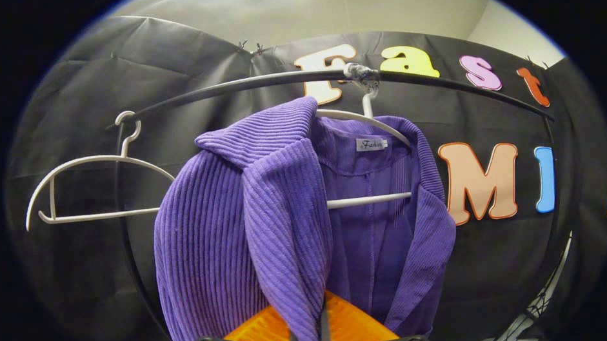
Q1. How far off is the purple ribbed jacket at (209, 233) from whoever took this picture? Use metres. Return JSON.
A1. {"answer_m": 0.093}

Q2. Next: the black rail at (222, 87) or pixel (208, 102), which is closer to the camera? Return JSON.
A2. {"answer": "black rail at (222, 87)"}

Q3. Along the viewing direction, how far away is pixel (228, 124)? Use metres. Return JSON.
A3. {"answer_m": 0.754}

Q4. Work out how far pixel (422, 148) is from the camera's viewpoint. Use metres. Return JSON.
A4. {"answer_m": 0.212}

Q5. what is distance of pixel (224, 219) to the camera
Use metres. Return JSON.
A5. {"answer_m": 0.098}

